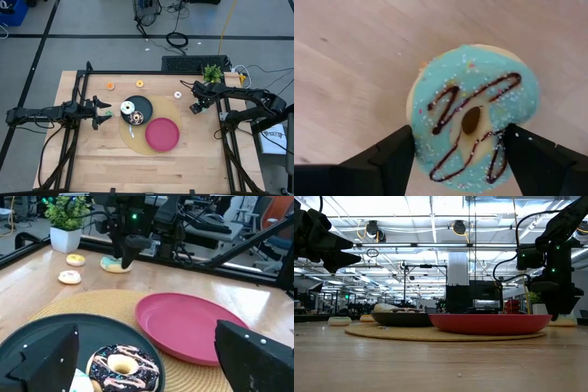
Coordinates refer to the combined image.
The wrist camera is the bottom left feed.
gripper-frame offset to the red plate @ (x=194, y=327)?
A) left by 11.5 centimetres, down by 15.7 centimetres, forward by 27.2 centimetres B) left by 11.5 centimetres, up by 15.7 centimetres, forward by 27.2 centimetres C) right by 11.5 centimetres, down by 15.7 centimetres, forward by 27.2 centimetres D) right by 11.5 centimetres, up by 15.7 centimetres, forward by 27.2 centimetres
C) right by 11.5 centimetres, down by 15.7 centimetres, forward by 27.2 centimetres
